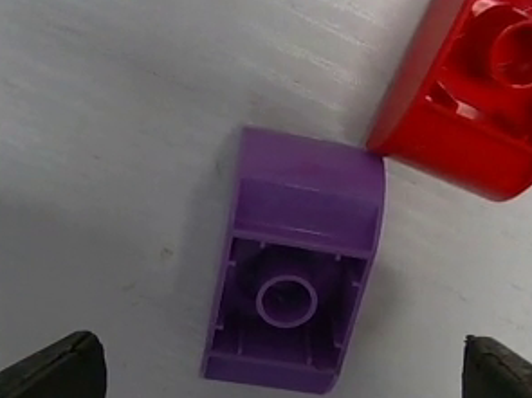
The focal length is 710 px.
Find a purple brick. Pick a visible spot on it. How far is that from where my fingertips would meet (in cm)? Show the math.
Where the fingertips would meet: pixel (280, 351), depth ~ 14.9 cm
Purple brick: pixel (302, 245), depth ~ 14.5 cm
Forward = object depth - fingertip depth = 14.5 - 14.9 = -0.4 cm
Right of the fingertips ~ 0.5 cm
Down from the fingertips ~ -2.2 cm
Distance = sqrt(forward**2 + right**2 + down**2) = sqrt((-0.4)**2 + 0.5**2 + (-2.2)**2) = 2.3 cm
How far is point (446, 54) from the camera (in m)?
0.14
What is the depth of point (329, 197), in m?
0.15
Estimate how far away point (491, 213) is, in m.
0.17
